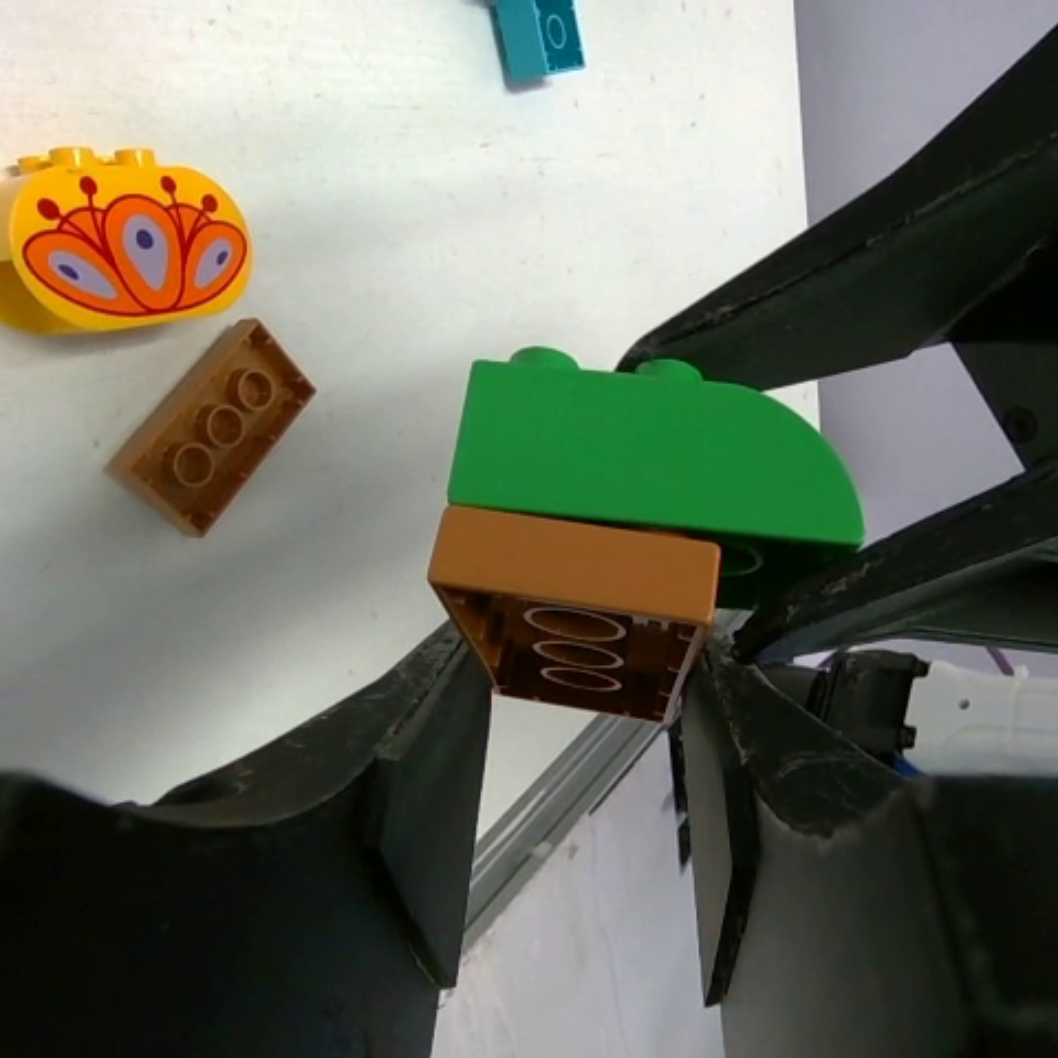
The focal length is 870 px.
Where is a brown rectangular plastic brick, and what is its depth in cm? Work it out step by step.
Pixel: (217, 428)
Edge pixels: (153, 504), (281, 350)
Apparent span = √((281 − 153)² + (504 − 350)²) = 200 px
Actual span ≈ 6.4 cm
Distance = focal length × actual span / apparent span = 870 × 6.4 / 200 = 27.8 cm
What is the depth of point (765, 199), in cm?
61.9
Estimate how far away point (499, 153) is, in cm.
37.3
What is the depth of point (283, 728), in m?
0.31
